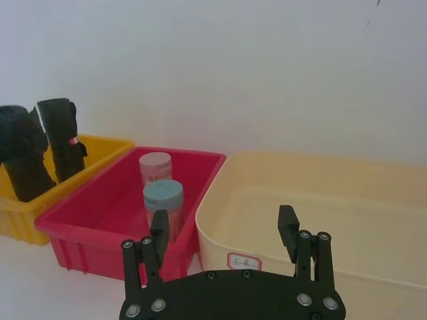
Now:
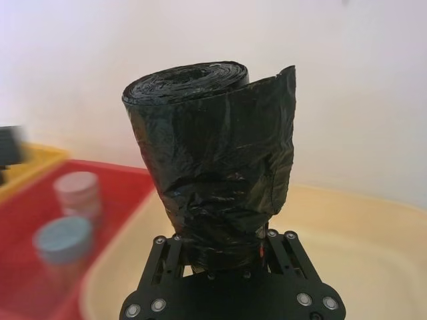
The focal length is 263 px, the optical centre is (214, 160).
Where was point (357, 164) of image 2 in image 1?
[392, 136]
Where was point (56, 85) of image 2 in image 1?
[119, 86]
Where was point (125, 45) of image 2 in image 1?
[185, 47]
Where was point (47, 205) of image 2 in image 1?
[124, 183]
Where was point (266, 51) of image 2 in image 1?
[310, 44]
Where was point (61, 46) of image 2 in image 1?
[127, 52]
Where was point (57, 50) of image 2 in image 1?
[123, 55]
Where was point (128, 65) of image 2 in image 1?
[187, 64]
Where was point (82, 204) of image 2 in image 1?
[161, 176]
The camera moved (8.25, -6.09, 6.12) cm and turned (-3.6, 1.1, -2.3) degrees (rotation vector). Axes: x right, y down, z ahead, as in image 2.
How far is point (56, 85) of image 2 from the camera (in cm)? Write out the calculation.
Same point in image 1: (119, 86)
Lens distortion: small
Without the rotation = (119, 86) rotated by (3.6, -1.1, 2.3) degrees = (115, 63)
Parallax in x = 115 − 56 = 59 px
Pixels from centre = 115 − 214 = -99 px
Depth = (focal length × move right − pixels from centre × move ahead) / parallax = (263 × 8.25 − (-99) × 6.12) / 59 = (2169.75 − (-605.88)) / 59 = 2775.63 / 59 = 47.0 cm
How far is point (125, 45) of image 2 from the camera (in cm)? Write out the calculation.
Same point in image 1: (185, 47)
Lens distortion: small
Without the rotation = (185, 47) rotated by (3.6, -1.1, 2.3) degrees = (184, 25)
Parallax in x = 184 − 125 = 59 px
Pixels from centre = 184 − 214 = -30 px
Depth = (focal length × move right − pixels from centre × move ahead) / parallax = (263 × 8.25 − (-30) × 6.12) / 59 = (2169.75 − (-183.6)) / 59 = 2353.35 / 59 = 39.9 cm
